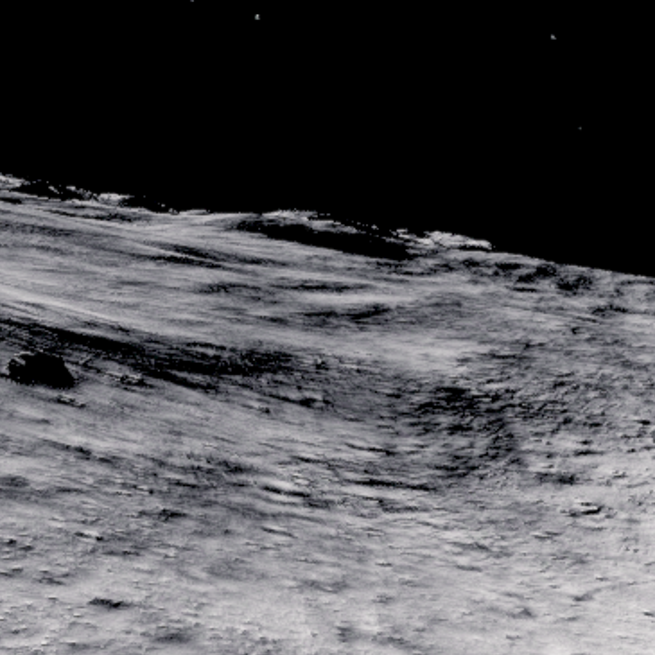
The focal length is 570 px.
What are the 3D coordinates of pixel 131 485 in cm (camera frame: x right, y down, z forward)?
(-488, 399, 1433)

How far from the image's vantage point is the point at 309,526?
15.7m

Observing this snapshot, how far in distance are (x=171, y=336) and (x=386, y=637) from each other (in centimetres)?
3058

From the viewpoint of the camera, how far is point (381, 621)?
11043 millimetres

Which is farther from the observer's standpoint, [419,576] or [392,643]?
[419,576]

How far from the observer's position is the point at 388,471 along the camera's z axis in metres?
24.5

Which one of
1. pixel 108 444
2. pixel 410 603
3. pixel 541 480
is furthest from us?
pixel 541 480

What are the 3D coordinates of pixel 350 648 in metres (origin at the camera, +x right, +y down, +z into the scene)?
(0.40, 5.43, 9.59)

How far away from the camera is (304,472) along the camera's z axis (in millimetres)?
21106

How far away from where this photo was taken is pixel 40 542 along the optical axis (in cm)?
977

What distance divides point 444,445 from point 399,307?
4888cm

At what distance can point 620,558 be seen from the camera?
64.1ft

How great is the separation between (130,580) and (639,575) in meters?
16.3

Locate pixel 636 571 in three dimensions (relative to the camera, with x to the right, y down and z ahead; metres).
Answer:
(10.05, 7.98, 18.51)

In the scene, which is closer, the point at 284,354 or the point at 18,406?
the point at 18,406

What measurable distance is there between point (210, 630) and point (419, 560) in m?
8.19

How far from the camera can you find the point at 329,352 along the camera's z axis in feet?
152

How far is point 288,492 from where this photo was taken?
18234 mm

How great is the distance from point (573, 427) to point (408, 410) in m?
11.5

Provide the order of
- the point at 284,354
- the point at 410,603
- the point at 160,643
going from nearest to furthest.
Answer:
the point at 160,643, the point at 410,603, the point at 284,354

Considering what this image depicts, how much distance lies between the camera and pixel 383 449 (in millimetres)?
27564

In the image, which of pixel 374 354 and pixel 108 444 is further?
pixel 374 354

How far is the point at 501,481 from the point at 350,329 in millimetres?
35972
